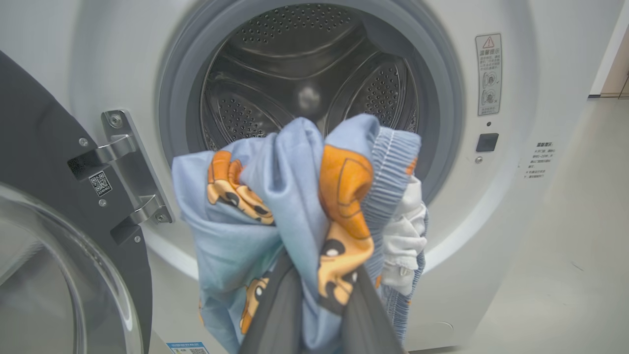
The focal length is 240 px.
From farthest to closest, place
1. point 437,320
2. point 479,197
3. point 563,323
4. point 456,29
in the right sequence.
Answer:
1. point 563,323
2. point 437,320
3. point 479,197
4. point 456,29

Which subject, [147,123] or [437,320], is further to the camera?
[437,320]

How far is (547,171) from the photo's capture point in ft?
0.921

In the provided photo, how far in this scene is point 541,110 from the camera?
0.248 m

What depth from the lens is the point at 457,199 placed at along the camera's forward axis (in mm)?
311

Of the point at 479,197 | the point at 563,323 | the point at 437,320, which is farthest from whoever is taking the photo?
the point at 563,323

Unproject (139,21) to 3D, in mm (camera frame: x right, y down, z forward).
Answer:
(-154, -145, 204)

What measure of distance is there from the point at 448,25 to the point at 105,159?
0.349 metres

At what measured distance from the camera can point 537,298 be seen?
682 millimetres

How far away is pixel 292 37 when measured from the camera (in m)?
0.499

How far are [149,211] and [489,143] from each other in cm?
40.0

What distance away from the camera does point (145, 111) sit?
0.793 feet

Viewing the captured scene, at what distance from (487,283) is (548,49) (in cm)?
33.5

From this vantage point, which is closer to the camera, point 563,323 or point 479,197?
point 479,197

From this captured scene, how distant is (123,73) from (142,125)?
0.166 feet

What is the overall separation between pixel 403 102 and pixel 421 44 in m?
0.397

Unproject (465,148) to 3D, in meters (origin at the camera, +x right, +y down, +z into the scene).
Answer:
(0.174, -0.044, 0.277)

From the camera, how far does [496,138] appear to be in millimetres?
269

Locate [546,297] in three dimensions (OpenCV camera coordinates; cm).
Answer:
(69.0, 33.0, 68.5)

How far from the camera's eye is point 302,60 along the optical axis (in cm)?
51.9

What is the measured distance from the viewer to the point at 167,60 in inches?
8.69

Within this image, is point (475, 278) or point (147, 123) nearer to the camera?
point (147, 123)

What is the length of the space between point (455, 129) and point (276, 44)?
411 millimetres
